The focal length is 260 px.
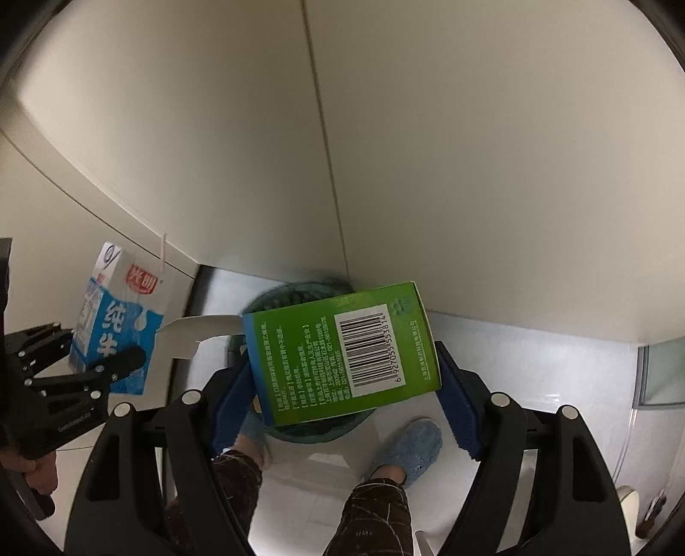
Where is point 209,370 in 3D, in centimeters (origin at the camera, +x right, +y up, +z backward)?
(-40.1, -26.4, -65.6)

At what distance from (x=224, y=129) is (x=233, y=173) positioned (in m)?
0.062

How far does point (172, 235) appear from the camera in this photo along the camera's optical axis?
45.9 centimetres

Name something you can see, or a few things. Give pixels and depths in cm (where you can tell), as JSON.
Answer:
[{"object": "mesh bin", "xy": [300, 300]}, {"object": "green box", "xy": [343, 351], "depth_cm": 9.7}]

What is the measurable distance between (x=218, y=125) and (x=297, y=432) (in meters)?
0.446

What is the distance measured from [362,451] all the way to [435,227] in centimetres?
59.5

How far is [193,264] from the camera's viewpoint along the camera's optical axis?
2.091ft

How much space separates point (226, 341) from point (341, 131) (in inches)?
27.11

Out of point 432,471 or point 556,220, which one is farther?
point 432,471

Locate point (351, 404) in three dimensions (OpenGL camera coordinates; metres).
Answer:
(0.001, -0.047, -0.091)

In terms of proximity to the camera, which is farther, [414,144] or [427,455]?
[427,455]

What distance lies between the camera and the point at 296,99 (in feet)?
0.430

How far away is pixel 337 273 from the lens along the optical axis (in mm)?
448

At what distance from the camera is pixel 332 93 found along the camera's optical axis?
12.4 centimetres

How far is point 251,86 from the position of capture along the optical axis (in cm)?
12.2

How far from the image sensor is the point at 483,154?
0.139 metres

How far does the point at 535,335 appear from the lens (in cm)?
62.3

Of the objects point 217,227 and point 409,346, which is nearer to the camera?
point 409,346
